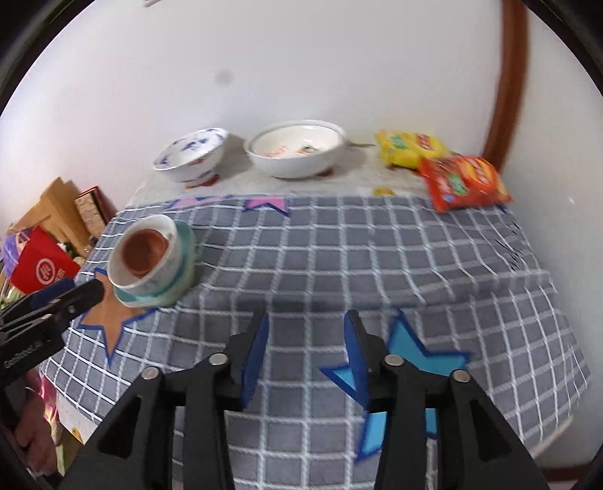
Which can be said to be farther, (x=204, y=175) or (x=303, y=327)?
(x=204, y=175)

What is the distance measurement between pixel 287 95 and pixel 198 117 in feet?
0.74

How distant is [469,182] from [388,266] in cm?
23.1

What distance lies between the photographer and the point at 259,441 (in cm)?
17.5

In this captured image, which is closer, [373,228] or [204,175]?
[373,228]

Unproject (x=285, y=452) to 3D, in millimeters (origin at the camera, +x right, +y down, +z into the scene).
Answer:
(-20, 192, 167)

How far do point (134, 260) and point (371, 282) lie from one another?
32.2 cm

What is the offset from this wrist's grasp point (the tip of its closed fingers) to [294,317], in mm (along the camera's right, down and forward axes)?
(-15, 33, 129)

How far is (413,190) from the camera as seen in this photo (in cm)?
38.5

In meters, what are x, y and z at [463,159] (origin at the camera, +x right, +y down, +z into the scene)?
(0.299, -0.186, 0.341)

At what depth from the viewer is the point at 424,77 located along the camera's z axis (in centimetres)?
36.4

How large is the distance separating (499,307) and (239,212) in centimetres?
42.7

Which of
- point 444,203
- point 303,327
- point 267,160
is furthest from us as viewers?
point 267,160

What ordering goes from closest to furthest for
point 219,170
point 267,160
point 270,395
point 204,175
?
point 270,395, point 267,160, point 204,175, point 219,170

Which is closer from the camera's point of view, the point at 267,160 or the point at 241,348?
the point at 241,348

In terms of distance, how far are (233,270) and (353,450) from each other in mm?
267

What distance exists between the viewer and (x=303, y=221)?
0.35 meters

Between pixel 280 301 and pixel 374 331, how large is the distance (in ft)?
0.36

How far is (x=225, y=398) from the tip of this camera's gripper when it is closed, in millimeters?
74

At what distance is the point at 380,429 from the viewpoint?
17.5 cm

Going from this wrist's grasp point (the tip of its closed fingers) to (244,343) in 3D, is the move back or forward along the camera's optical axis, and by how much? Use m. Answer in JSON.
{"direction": "back", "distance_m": 0.046}

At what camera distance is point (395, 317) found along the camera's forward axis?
249 millimetres

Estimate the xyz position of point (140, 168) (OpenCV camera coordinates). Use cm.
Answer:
(-51.0, -27.2, 54.2)

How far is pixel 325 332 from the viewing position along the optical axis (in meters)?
0.25

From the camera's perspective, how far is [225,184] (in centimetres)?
44.6

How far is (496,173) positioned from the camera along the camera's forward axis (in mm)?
319

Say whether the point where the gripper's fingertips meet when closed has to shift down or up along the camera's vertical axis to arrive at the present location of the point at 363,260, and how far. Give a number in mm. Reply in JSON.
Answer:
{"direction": "up", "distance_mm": 31}
